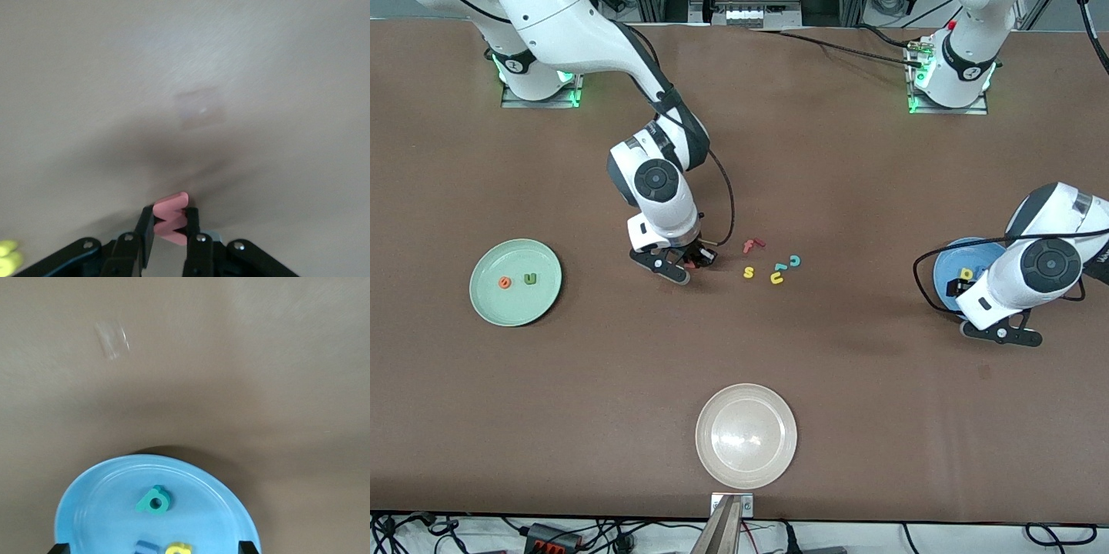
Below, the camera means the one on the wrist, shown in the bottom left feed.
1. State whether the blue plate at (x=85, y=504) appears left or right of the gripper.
Left, judging by the image.
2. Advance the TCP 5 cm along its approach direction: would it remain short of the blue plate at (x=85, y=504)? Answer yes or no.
Yes
